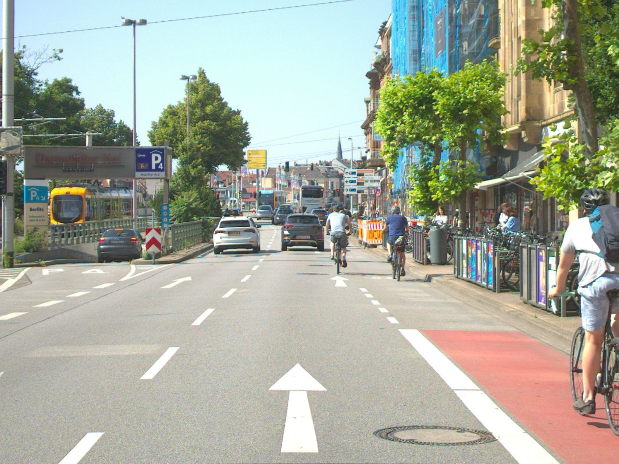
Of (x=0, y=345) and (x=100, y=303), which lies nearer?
(x=0, y=345)

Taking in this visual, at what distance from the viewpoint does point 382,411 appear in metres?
10.7

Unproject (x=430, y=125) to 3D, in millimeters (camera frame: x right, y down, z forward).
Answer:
(3696, -3255, 40580)

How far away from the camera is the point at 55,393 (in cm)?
1187

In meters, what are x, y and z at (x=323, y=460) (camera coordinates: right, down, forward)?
(0.09, 1.46, 8.54)

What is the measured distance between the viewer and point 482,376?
13.3m

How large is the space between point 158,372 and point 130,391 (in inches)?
56.6

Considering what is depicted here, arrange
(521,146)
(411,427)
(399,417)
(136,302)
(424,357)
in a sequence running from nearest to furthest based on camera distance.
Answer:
(411,427) < (399,417) < (424,357) < (136,302) < (521,146)

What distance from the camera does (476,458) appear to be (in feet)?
28.0

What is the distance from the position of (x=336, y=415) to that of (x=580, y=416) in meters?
1.99

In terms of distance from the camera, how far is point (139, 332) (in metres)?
18.0

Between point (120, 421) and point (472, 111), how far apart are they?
3055cm

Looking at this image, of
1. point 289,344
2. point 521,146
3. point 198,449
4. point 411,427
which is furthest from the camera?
point 521,146

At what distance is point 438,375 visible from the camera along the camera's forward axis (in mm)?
13142

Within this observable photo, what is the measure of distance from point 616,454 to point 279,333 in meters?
9.09

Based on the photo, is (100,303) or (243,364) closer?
(243,364)

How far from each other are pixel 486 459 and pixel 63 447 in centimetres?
288

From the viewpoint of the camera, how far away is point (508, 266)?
24399 millimetres

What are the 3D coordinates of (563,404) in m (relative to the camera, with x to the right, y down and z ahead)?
(2.16, 1.46, 11.29)

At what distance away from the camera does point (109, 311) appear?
2239 centimetres

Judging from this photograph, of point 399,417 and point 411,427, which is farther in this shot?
point 399,417

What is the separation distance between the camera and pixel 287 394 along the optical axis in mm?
11644

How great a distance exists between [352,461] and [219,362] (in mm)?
5850
